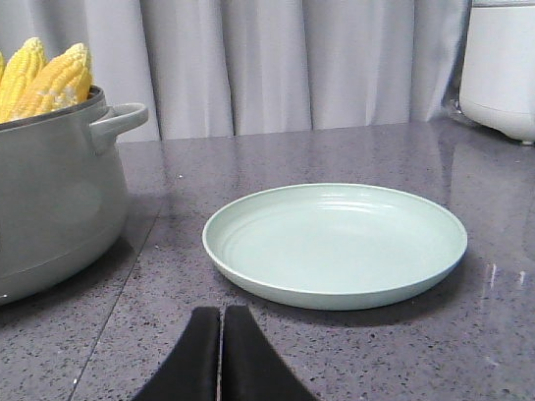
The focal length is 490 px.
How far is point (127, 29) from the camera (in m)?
0.745
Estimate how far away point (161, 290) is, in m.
0.372
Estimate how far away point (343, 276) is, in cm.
35.5
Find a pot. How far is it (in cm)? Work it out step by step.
Position in the image: (7, 227)
Endpoints: (2, 124), (49, 287)
Size in pixels = √((49 - 2)² + (287 - 124)²) = 170 px
Real size ≈ 12.0 cm
Distance = focal length × real size / size in pixels = 490 × 12.0 / 170 = 34.6 cm
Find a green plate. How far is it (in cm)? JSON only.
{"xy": [336, 242], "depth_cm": 40.5}
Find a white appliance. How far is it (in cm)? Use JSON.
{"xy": [501, 59], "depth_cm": 60.2}
